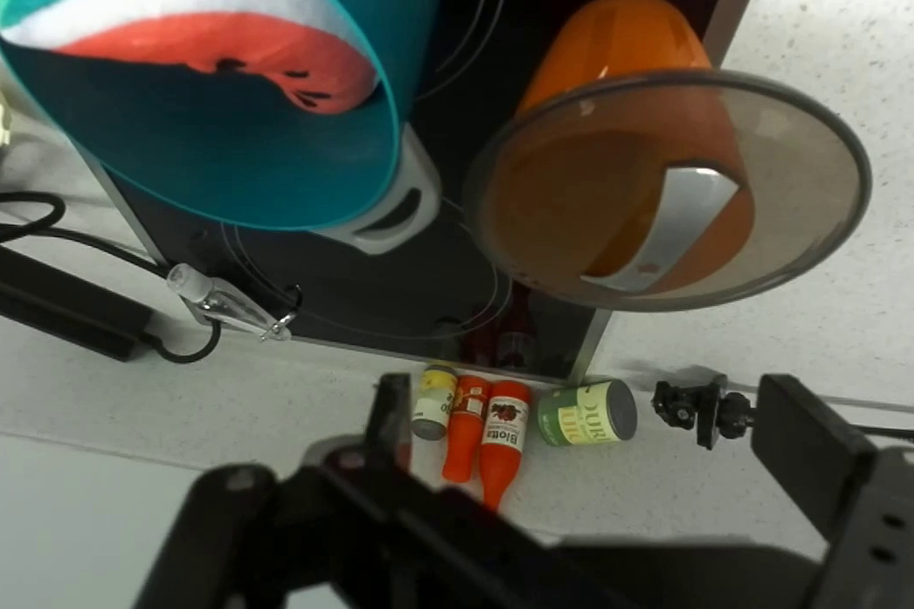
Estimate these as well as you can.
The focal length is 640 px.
Any idea how wide the green can located at (x=589, y=413) is? A rough figure will do. ~4 centimeters
In the real world, how long is the green can located at (x=589, y=413)? A rough figure will do. ~7 centimeters
camera to the green can located at (x=589, y=413) distance pls
A rough figure will do. ~44 centimeters
What depth would a depth sensor at the camera report for the orange cup located at (x=624, y=49)? A rough figure will do. ~17 centimeters
